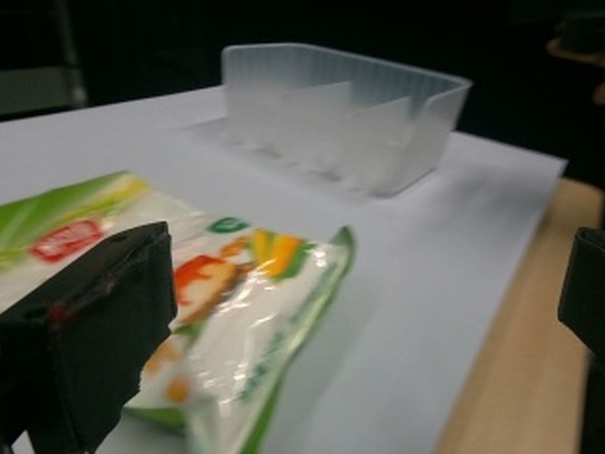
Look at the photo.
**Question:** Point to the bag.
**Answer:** (212, 303)

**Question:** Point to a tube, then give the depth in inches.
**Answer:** I'd need a view that shows the tube, and this one doesn't.

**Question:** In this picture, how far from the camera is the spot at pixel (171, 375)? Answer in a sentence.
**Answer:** The spot at pixel (171, 375) has a depth from the camera of 6.4 in.

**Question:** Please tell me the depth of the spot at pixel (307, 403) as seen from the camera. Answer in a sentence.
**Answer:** The camera sees the spot at pixel (307, 403) at a depth of 7.4 in.

